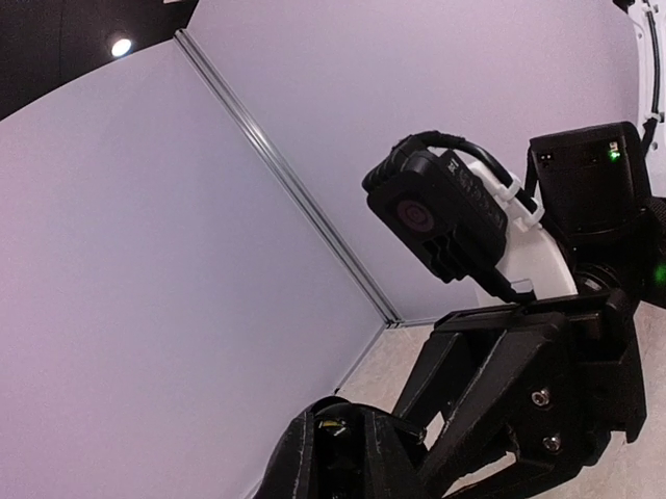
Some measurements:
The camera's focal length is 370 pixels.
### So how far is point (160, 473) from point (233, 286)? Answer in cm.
42.4

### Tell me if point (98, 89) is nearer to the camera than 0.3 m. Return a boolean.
False

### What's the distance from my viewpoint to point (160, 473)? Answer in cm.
56.8

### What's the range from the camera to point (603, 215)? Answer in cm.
15.3

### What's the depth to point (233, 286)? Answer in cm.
75.8

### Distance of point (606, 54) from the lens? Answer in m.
0.351

